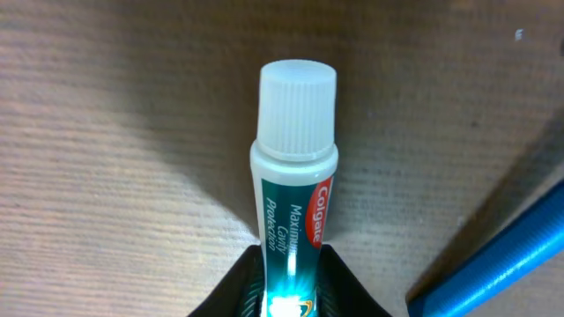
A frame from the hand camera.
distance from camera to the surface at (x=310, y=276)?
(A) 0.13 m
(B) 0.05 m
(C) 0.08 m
C
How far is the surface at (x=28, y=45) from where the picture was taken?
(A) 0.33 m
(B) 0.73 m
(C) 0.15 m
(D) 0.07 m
D
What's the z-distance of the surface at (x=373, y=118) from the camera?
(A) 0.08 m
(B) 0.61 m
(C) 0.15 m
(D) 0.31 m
A
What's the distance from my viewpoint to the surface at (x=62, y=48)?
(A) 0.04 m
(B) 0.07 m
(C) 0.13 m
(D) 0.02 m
B
